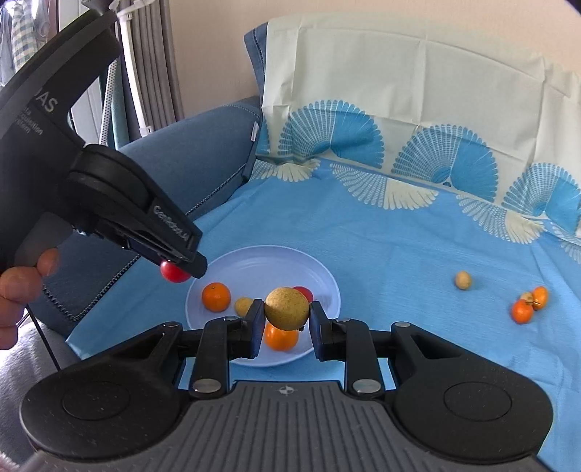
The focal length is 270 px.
(1) Tell me the distance from the viewpoint to pixel (339, 116).
(1) 215 mm
(2) 133 mm
(3) 350 mm
(4) 567 mm
Solution: 4
(2) Tell me the distance from the viewpoint to pixel (452, 227).
(1) 310 mm
(2) 459 mm
(3) 210 mm
Solution: 2
(3) Tell me the distance from the viewpoint to pixel (374, 365).
(1) 66 mm
(2) 109 mm
Solution: 1
(4) Tell me the distance from the viewpoint to pixel (328, 372).
(1) 583 mm
(2) 272 mm
Solution: 2
(5) Tell me the distance from the viewpoint to pixel (348, 115).
(1) 559 mm
(2) 1155 mm
(3) 131 mm
(4) 271 mm
Solution: 1
(6) Tell me the distance from the viewpoint to pixel (158, 55).
(1) 1303 mm
(2) 732 mm
Solution: 2
